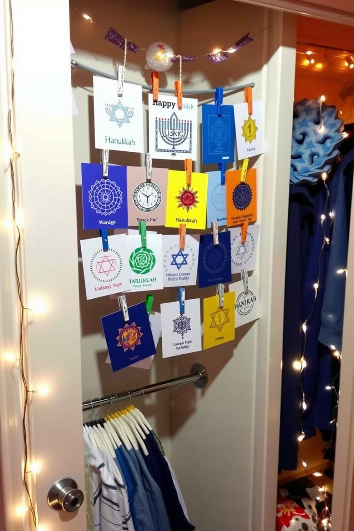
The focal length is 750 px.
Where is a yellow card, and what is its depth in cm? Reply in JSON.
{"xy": [186, 200], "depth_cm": 160.8}
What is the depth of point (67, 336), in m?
1.338
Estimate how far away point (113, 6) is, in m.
1.686
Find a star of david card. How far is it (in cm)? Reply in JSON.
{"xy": [117, 116], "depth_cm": 147.5}
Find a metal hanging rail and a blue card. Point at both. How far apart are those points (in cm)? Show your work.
Metal hanging rail: at (154, 387), depth ~ 176.5 cm
Blue card: at (128, 337), depth ~ 158.1 cm
Offset across the image ~ 14.7 cm
Depth offset = 176.5 - 158.1 = 18.4 cm
Straight-line distance = sqrt(offset across the image**2 + depth offset**2) = sqrt(14.7**2 + 18.4**2) = 23.6 cm
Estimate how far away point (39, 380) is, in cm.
131.9
